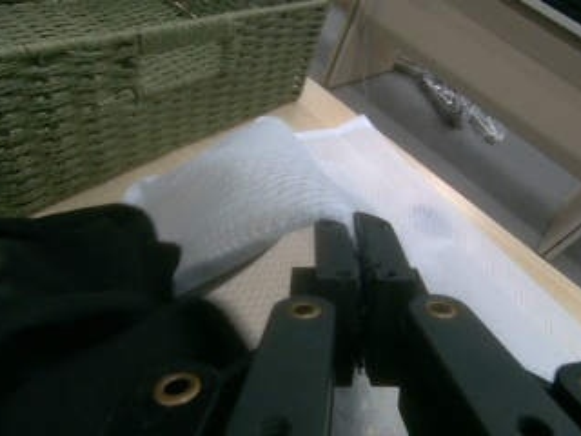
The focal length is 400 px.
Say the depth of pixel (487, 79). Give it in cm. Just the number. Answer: 157.1
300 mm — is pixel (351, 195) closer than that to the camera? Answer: No.
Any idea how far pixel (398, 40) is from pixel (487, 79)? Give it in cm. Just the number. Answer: 43.6
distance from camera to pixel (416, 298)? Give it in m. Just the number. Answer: 0.071
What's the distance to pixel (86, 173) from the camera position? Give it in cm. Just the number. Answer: 30.6
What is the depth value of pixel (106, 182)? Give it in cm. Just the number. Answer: 32.8
